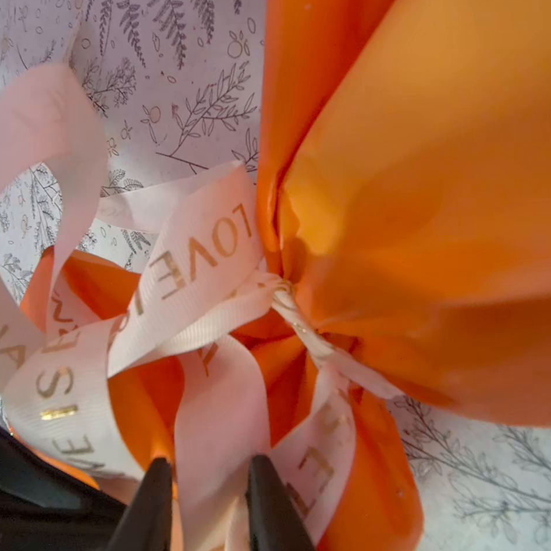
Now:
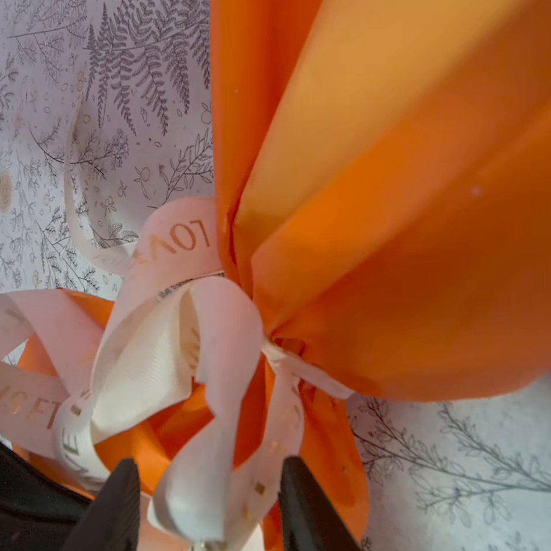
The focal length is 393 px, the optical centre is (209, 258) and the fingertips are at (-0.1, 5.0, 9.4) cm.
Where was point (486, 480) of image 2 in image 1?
[543, 498]
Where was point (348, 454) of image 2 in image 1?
[401, 470]
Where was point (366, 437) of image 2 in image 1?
[401, 436]
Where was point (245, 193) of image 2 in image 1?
[302, 149]
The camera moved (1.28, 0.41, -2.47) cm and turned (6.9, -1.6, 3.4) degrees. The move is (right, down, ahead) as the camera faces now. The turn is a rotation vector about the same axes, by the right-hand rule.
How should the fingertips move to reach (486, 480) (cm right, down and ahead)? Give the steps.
Same point in image 1: (543, 498)
Lens distortion: small
With the camera's turn undone = (543, 498) rotated by (-6.9, 1.6, -3.4) degrees = (609, 552)
Shift in x = 609 − 486 = 123 px
Pixels from centre = 609 − 209 = 400 px
Depth = (focal length × move right − pixels from centre × move ahead) ÷ shift = (393 × 1.28 − 400 × (-2.47)) ÷ 123 = (503.04 − (-988)) ÷ 123 = 1491.04 ÷ 123 = 12.1 cm
Right of the camera ≈ 8.6 cm
Down from the camera ≈ 6.4 cm
From the fingertips = (right, down, depth) − fingertips = (8.6, 6.4, 12.1) − (-0.1, 5.0, 9.4) = (8.7, 1.4, 2.7) cm
Between the fingers? no
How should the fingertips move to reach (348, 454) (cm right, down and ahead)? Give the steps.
Same point in image 1: (401, 470)
Lens distortion: small
With the camera's turn undone = (401, 470) rotated by (-6.9, 1.6, -3.4) degrees = (445, 526)
Shift in x = 445 − 348 = 97 px
Pixels from centre = 445 − 209 = 236 px
Depth = (focal length × move right − pixels from centre × move ahead) ÷ shift = (393 × 1.28 − 236 × (-2.47)) ÷ 97 = (503.04 − (-582.92)) ÷ 97 = 1085.96 ÷ 97 = 11.2 cm
Right of the camera ≈ 4.0 cm
Down from the camera ≈ 5.2 cm
From the fingertips = (right, down, depth) − fingertips = (4.0, 5.2, 11.2) − (-0.1, 5.0, 9.4) = (4.1, 0.2, 1.8) cm
Between the fingers? maybe
